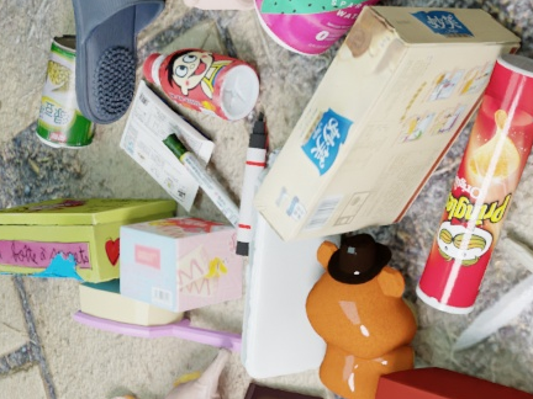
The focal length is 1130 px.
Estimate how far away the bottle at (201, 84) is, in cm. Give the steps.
Opposite edges: (143, 62), (259, 97)
Real size ~ 12.4 cm
Size in pixels = sqrt((259 - 143)**2 + (97 - 62)**2) = 121 px
Depth = focal length * real size / size in pixels = 1130 * 12.4 / 121 = 115.8 cm
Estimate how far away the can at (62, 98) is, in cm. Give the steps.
Opposite edges: (65, 35), (64, 148)
Real size ~ 13.1 cm
Size in pixels = sqrt((65 - 64)**2 + (148 - 35)**2) = 113 px
Depth = focal length * real size / size in pixels = 1130 * 13.1 / 113 = 131.0 cm
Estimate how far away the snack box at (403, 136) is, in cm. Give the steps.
Opposite edges: (452, 8), (293, 241)
Real size ~ 23.3 cm
Size in pixels = sqrt((452 - 293)**2 + (241 - 8)**2) = 282 px
Depth = focal length * real size / size in pixels = 1130 * 23.3 / 282 = 93.4 cm
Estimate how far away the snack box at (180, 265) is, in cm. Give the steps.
Opposite edges: (119, 266), (243, 266)
Real size ~ 12.9 cm
Size in pixels = 243 - 119 = 124 px
Depth = focal length * real size / size in pixels = 1130 * 12.9 / 124 = 117.6 cm
